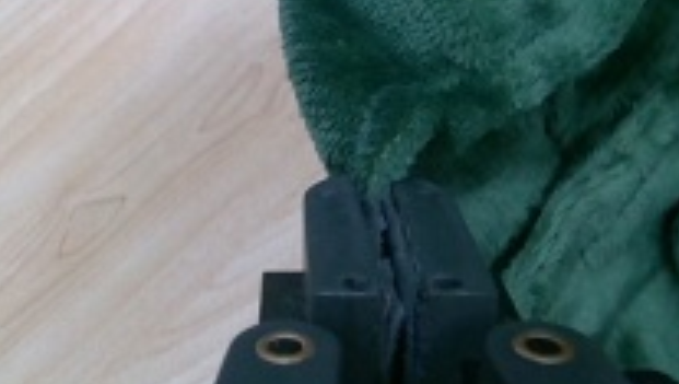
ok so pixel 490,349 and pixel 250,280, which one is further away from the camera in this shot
pixel 250,280
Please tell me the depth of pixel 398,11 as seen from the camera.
around 4.0 in
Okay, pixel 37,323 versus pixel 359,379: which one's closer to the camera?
pixel 359,379
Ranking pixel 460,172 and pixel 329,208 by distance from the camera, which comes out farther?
pixel 460,172
